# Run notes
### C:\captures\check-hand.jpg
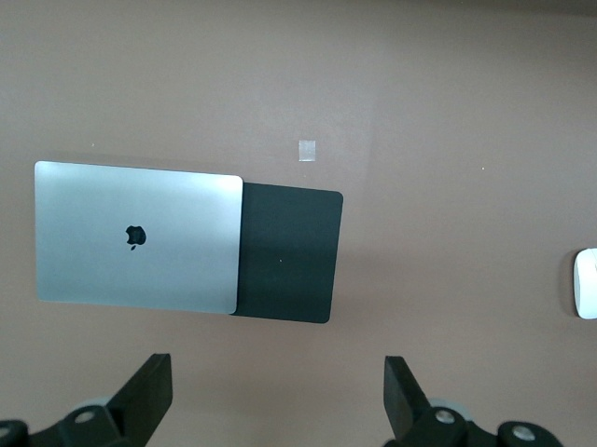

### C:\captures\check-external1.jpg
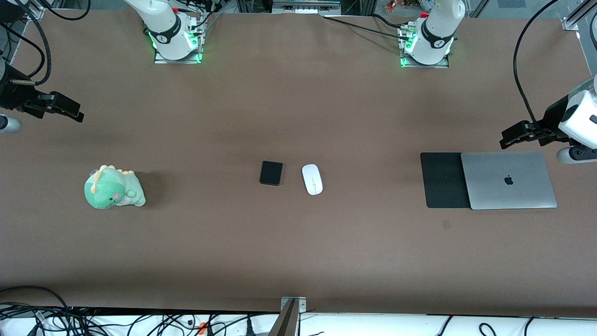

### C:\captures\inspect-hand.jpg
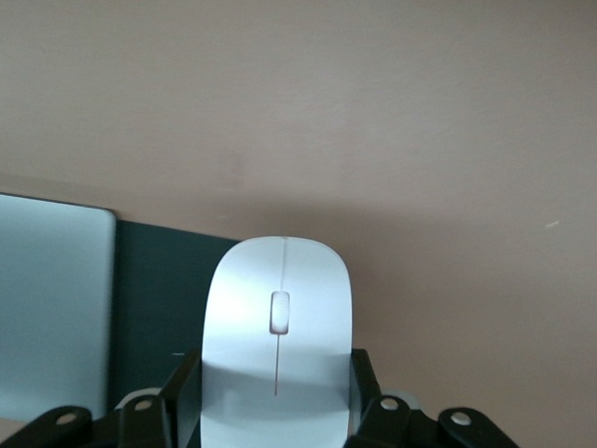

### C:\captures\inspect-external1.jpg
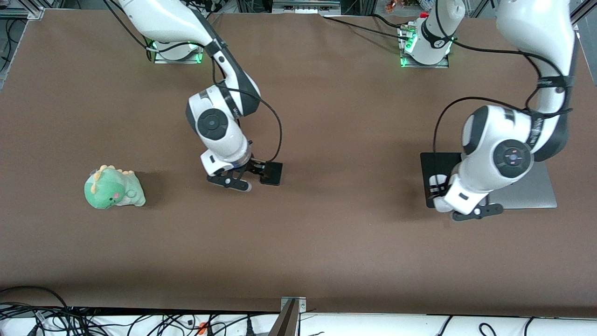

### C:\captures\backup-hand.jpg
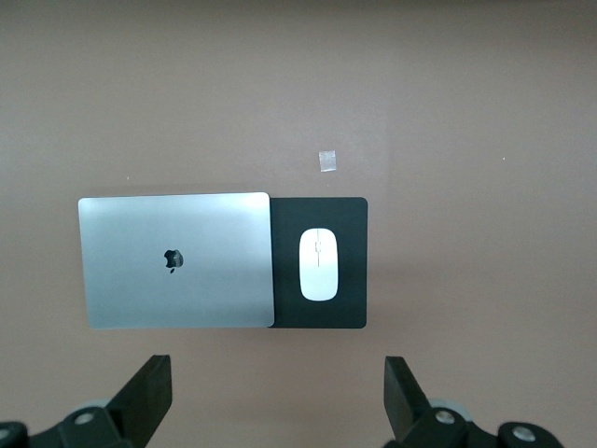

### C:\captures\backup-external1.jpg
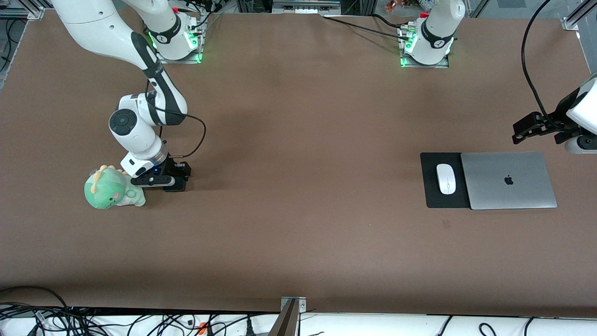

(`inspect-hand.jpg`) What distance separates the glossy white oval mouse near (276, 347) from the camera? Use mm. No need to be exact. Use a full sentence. The glossy white oval mouse near (276, 347) sits 145 millimetres from the camera.
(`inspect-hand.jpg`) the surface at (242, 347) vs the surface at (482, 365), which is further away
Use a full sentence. Depth comparison of the surface at (242, 347) and the surface at (482, 365): the farther is the surface at (482, 365).
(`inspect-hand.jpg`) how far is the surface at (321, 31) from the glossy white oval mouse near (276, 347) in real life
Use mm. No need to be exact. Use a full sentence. The straight-line distance between the glossy white oval mouse near (276, 347) and the surface at (321, 31) is 246 millimetres.
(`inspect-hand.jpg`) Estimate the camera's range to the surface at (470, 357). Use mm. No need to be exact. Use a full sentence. Along the camera's viewing axis, the surface at (470, 357) is 322 millimetres out.
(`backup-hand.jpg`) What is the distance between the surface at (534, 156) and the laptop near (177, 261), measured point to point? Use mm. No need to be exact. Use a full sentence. The straight-line distance between the surface at (534, 156) and the laptop near (177, 261) is 565 millimetres.
